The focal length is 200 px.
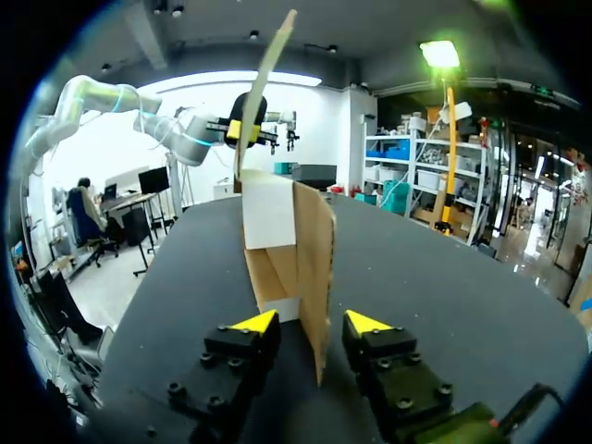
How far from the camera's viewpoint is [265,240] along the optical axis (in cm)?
13.6

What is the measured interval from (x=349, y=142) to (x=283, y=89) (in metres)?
1.604

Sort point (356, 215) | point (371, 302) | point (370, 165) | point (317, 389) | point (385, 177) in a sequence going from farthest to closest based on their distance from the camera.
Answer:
point (370, 165), point (385, 177), point (356, 215), point (371, 302), point (317, 389)

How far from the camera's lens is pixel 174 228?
0.444m

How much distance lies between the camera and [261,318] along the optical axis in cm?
9.9

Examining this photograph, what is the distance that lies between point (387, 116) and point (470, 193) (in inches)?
91.92

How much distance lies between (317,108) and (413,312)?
3.801m

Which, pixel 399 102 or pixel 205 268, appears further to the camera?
pixel 399 102

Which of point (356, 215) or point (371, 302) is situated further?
point (356, 215)

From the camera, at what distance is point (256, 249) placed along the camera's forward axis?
1.116ft

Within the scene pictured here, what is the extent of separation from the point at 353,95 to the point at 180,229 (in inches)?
153.94

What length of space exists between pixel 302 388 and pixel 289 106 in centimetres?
367.7

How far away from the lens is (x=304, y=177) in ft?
4.910

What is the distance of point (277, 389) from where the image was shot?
114mm

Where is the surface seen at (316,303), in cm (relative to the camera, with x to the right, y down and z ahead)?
(0.4, 4.1, 11.7)

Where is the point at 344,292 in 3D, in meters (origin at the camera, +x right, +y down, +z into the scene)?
(0.044, 0.069, 0.236)

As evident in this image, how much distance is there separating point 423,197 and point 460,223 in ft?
2.827

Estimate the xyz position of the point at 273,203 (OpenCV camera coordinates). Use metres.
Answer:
(-0.025, -0.024, 0.132)

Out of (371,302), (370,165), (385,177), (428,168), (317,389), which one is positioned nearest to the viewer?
(317,389)

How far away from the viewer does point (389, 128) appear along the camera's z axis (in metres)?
3.076

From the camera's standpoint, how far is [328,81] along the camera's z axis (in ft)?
9.228

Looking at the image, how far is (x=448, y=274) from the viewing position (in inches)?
10.47

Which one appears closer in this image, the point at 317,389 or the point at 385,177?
the point at 317,389
